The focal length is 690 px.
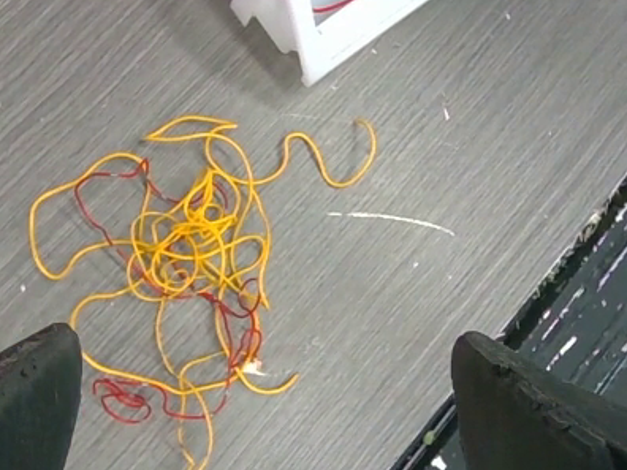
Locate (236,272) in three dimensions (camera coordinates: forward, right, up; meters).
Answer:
(0.371, -0.042, -0.021)

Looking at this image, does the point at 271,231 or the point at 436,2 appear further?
the point at 436,2

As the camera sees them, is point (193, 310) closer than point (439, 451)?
Yes

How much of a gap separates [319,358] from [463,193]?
13.3cm

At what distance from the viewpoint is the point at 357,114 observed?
404 mm

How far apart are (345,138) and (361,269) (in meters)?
0.077

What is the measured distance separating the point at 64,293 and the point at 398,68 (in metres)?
0.231

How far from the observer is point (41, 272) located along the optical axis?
1.134 feet

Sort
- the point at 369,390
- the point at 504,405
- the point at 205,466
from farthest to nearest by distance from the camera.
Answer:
the point at 369,390, the point at 205,466, the point at 504,405

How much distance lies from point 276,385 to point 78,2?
234 mm

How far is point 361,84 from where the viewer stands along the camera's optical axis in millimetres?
407

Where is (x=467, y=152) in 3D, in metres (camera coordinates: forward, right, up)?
(0.423, 0.093, 0.050)

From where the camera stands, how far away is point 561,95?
1.463ft

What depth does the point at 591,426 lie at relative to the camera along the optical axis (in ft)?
0.296

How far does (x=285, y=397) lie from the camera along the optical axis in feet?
1.236

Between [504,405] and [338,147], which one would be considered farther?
[338,147]

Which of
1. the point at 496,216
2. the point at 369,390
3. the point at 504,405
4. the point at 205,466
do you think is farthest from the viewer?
the point at 496,216

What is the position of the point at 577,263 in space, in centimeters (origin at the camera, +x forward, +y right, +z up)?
(44.1, 16.6, -1.8)

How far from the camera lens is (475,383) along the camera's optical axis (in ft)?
0.434

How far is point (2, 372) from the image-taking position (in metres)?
0.109

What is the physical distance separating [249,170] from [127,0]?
113mm

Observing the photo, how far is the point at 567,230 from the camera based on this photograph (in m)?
0.438

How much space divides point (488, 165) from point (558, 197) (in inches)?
2.03
